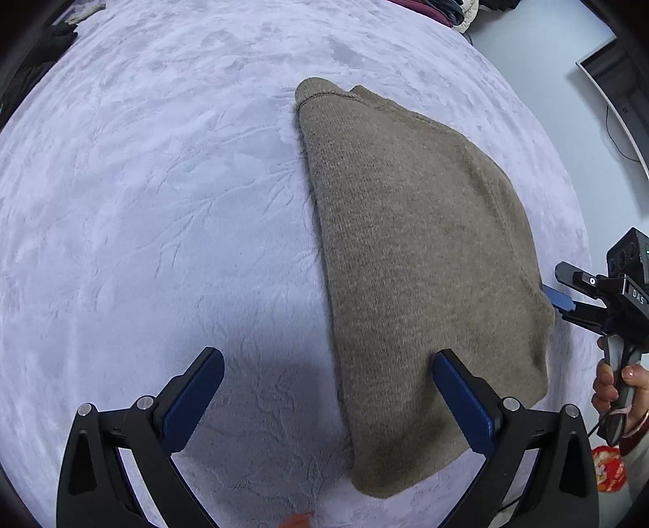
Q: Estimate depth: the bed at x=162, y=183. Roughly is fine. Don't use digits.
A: one hundred thirty-nine millimetres
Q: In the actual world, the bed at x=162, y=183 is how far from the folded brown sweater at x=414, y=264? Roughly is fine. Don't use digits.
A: one hundred seventy-two millimetres
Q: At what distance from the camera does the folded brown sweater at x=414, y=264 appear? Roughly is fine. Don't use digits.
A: one hundred thirty-three millimetres
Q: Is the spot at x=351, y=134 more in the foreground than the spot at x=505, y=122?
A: yes
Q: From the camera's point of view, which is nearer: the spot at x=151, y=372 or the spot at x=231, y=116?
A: the spot at x=151, y=372
